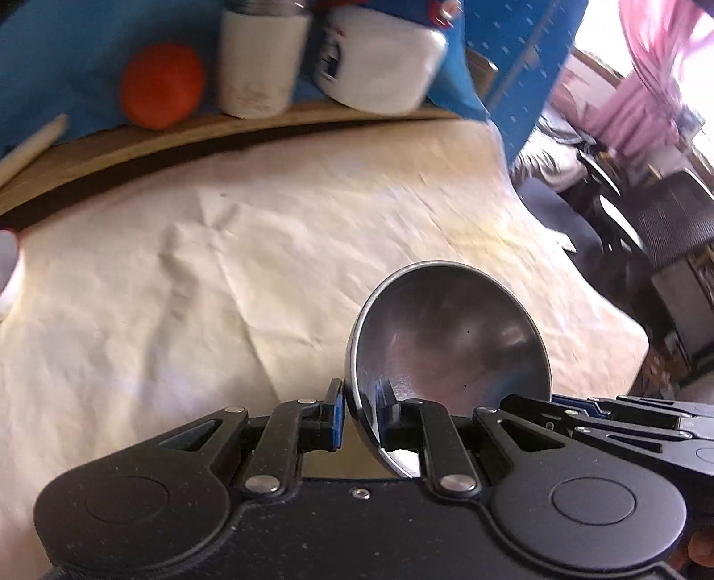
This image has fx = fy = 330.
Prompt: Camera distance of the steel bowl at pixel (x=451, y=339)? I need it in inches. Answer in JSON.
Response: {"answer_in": 8.0}

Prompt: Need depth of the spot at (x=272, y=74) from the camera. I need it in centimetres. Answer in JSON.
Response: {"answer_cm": 22.7}

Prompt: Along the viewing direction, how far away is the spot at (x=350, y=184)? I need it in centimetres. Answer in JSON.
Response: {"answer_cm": 36.0}

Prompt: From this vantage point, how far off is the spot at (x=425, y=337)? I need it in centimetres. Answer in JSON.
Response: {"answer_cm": 20.1}

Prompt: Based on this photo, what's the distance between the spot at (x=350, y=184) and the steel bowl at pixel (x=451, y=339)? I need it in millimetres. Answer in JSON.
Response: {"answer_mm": 233}

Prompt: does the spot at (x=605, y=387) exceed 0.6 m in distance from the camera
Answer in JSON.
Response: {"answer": false}

